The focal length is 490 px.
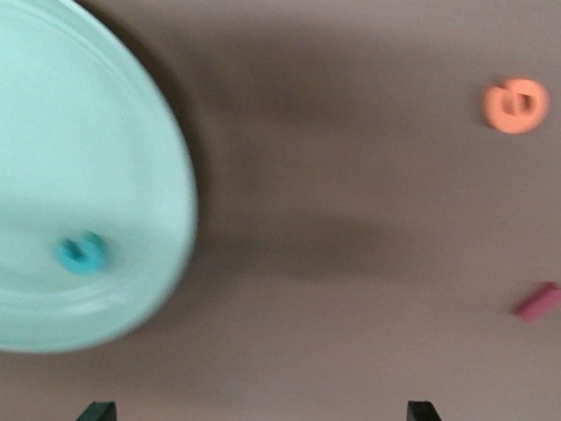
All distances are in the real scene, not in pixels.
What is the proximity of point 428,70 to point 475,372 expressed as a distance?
19.5cm

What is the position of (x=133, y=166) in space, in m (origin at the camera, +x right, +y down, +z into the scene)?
(-0.072, -0.022, 0.244)

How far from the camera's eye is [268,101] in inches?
9.24

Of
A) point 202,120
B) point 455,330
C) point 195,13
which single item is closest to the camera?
point 195,13

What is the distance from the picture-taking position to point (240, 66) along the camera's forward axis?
228 mm

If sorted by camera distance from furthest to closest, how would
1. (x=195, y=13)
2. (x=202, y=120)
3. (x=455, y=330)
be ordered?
(x=455, y=330)
(x=202, y=120)
(x=195, y=13)

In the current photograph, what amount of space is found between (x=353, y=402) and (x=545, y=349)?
0.415 ft

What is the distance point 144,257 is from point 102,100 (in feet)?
0.268

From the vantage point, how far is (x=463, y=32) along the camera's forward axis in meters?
0.218

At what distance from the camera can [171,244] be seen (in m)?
0.246

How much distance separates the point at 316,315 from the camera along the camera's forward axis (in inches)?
11.40

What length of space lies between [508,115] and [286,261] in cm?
13.5

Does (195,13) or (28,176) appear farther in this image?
(28,176)

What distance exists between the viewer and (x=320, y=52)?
22.4 centimetres

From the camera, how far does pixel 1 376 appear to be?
1.044 feet

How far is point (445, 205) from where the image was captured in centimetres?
25.6

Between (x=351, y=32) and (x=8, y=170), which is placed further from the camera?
(x=8, y=170)

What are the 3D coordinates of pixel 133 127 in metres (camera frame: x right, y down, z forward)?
(-0.069, -0.039, 0.234)

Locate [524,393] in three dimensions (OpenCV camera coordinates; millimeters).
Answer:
(162, 121, 314)

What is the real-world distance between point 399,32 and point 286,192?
3.69 inches

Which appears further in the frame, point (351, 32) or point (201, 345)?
point (201, 345)

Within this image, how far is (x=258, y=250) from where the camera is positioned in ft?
0.889

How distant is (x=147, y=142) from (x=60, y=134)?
44 millimetres
